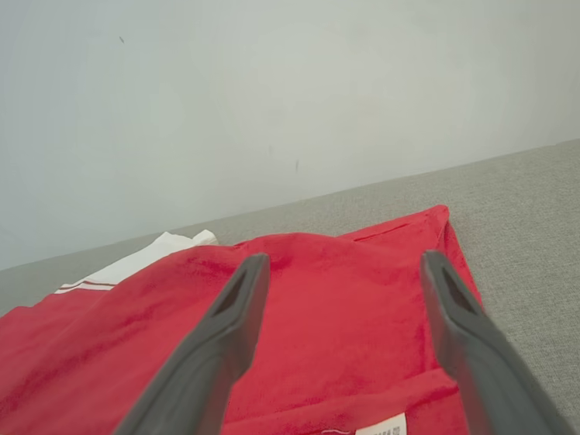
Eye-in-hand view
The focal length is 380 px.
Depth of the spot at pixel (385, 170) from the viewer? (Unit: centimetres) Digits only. 61.7
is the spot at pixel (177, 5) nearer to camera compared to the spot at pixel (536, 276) No
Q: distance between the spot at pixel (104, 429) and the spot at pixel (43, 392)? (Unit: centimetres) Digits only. 8.3
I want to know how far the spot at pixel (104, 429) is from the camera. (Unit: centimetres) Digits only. 22.9
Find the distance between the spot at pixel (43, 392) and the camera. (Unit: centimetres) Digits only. 28.2
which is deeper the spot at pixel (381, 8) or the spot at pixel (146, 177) spot at pixel (146, 177)
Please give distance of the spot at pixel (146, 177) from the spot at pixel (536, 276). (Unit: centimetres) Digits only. 62.8
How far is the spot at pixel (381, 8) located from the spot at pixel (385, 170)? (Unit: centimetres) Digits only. 22.7
